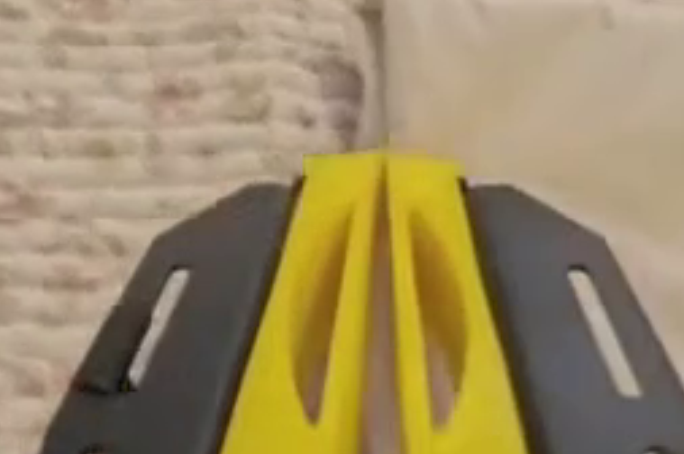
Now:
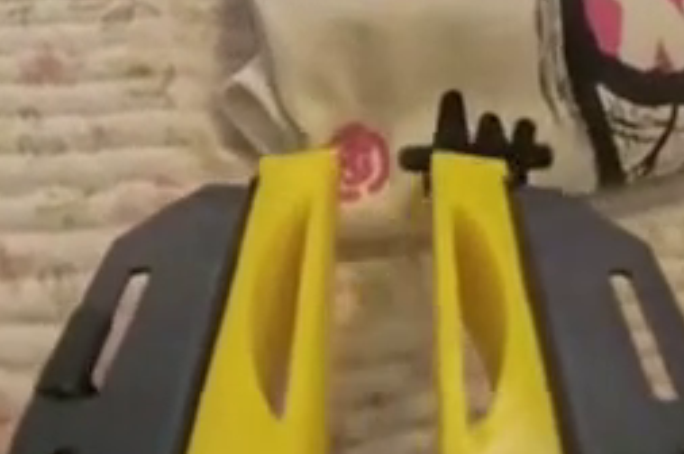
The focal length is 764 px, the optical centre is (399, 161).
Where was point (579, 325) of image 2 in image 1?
moved
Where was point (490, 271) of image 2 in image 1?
moved
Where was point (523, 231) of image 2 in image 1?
moved
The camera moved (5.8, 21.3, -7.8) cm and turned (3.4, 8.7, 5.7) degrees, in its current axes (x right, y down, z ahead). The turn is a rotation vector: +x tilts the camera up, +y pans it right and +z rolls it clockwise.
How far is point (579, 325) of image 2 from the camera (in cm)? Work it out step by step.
Same point in image 1: it moved, so can't triangulate
Estimated depth ≈ 8.9 cm
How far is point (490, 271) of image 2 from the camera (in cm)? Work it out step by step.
Same point in image 1: it moved, so can't triangulate
Estimated depth ≈ 9.9 cm
